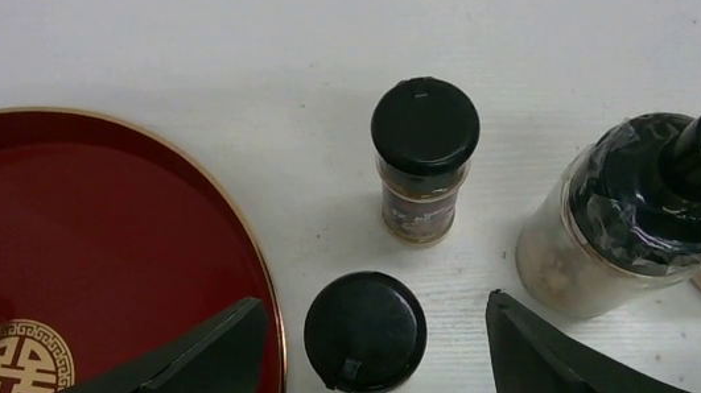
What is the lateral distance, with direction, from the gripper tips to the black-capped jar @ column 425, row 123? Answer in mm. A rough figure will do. 18 mm to the right
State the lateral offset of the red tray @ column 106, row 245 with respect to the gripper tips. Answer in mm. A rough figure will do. 154 mm to the left
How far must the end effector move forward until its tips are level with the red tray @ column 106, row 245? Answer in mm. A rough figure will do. 103 mm
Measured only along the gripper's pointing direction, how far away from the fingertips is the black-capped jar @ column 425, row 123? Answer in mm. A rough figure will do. 77 mm
